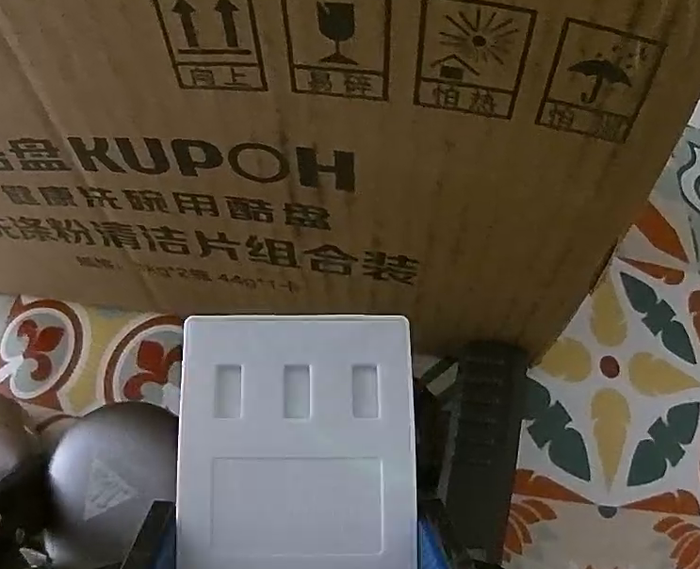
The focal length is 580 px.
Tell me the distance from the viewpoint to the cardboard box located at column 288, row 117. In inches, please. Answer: about 4.2 in
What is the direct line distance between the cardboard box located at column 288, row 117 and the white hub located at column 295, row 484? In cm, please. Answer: about 6.9 cm
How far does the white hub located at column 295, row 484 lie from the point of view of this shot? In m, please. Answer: about 0.105 m
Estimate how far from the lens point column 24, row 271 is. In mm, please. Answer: about 181 mm
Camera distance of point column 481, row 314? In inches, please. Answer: about 6.2 in
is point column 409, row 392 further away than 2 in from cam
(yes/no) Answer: yes
